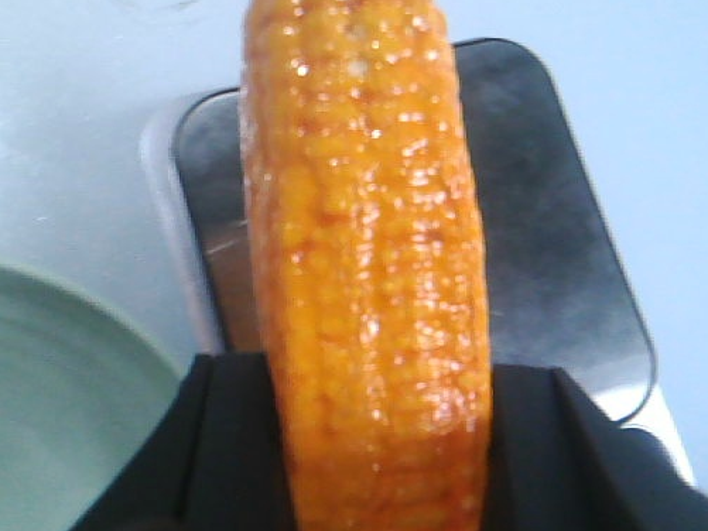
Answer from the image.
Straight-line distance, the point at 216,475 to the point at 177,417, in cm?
1.2
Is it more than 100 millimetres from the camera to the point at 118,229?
yes
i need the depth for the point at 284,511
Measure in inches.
3.6
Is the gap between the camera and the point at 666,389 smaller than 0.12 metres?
no
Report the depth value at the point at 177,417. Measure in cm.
9.5
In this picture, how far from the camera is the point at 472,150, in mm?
231
